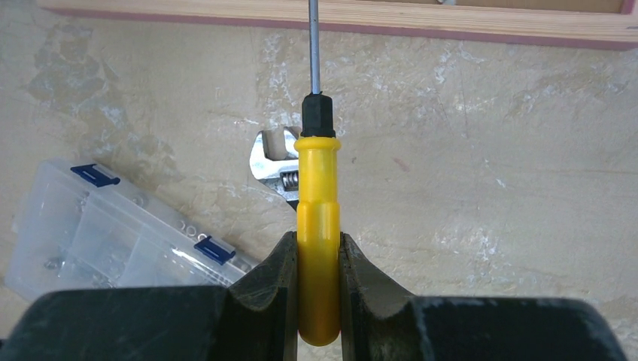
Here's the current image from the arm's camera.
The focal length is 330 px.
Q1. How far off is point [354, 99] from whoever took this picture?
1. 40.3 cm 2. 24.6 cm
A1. 2

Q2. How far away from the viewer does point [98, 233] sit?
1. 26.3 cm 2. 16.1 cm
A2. 1

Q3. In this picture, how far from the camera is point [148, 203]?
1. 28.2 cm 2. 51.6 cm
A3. 1

